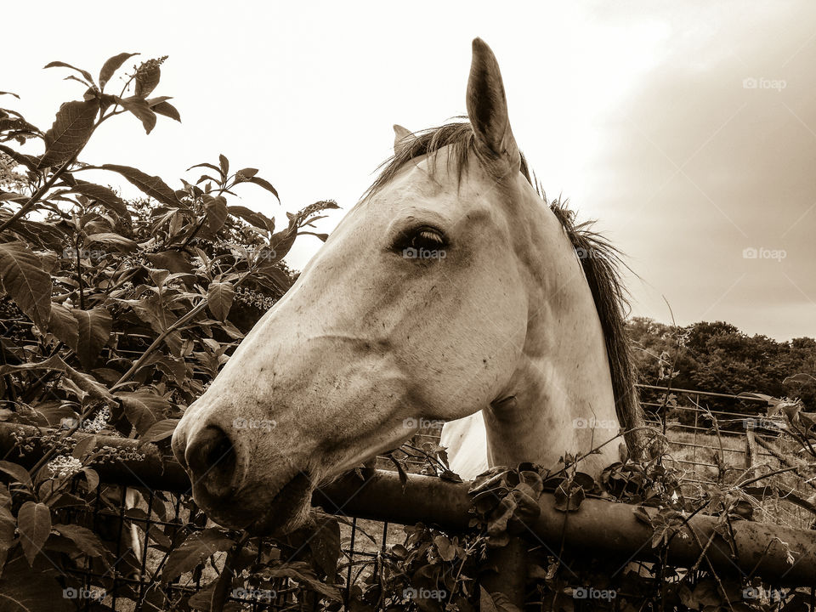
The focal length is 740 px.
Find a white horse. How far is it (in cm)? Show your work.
Pixel: (424, 335)
Opposite edges: (193, 491), (580, 226)
Span in the image = sqrt((580 - 193)^2 + (491 - 226)^2) = 469 px
Real span ≈ 61.0 cm
Depth = focal length * real span / span in the image = 740 * 61.0 / 469 = 96.2 cm
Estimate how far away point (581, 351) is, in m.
1.111
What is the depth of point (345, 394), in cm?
88.6
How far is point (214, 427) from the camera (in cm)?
79.2
